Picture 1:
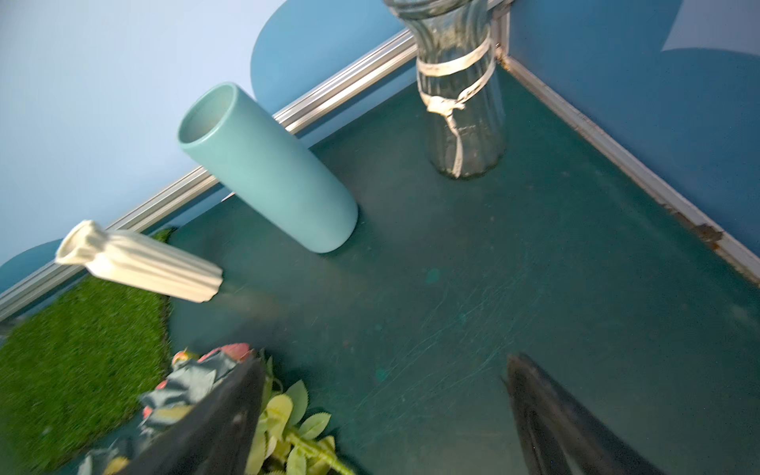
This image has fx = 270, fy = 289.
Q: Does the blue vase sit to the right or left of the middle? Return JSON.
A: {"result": "left"}
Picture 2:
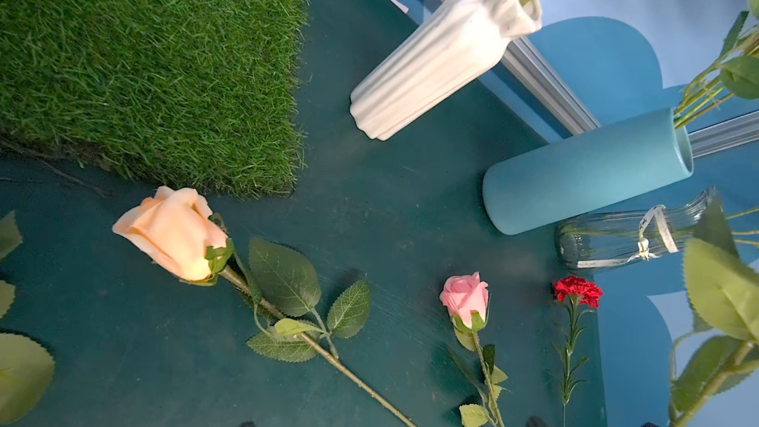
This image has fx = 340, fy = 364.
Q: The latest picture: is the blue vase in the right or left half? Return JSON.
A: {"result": "right"}
